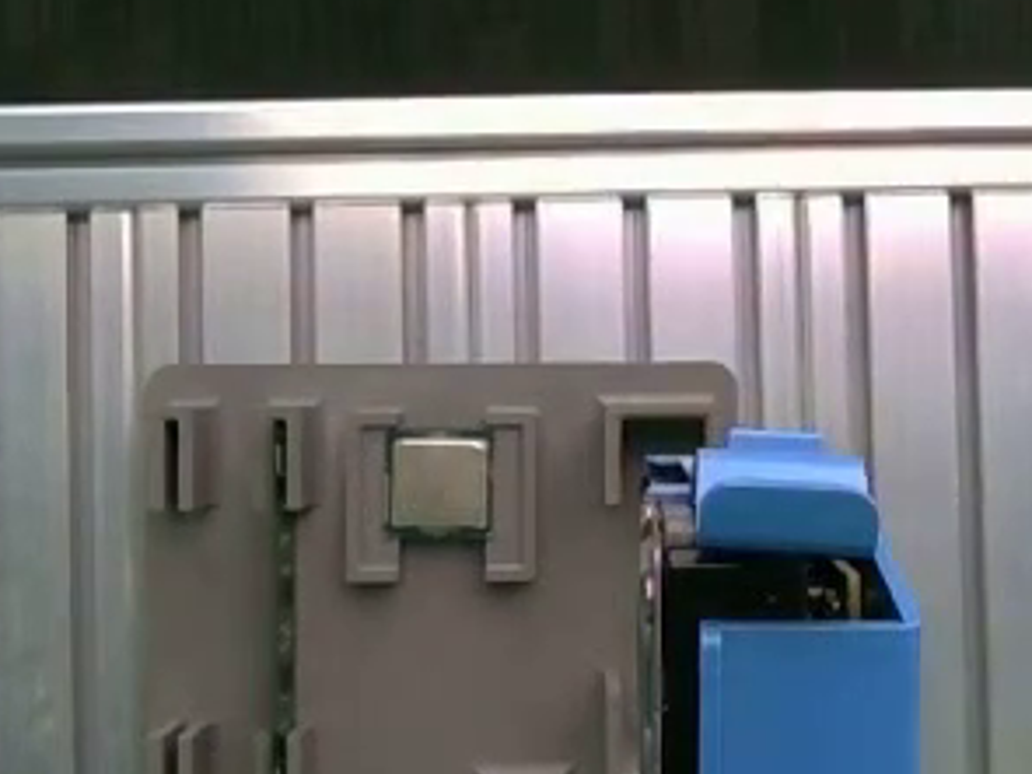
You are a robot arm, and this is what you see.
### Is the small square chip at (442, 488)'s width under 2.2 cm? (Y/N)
N

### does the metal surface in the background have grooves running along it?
yes, it has several long grooves running up and down the view.

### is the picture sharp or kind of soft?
it's a bit soft and blurry, with fine details smeared.

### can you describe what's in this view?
a grey-brown plastic plate with raised brackets and slots sits on a grooved silver metal surface, with a small square metallic piece held between two of the brackets. a blue part with a dark opening is at the right side of the plate. the strip along the top of the view is very dark.

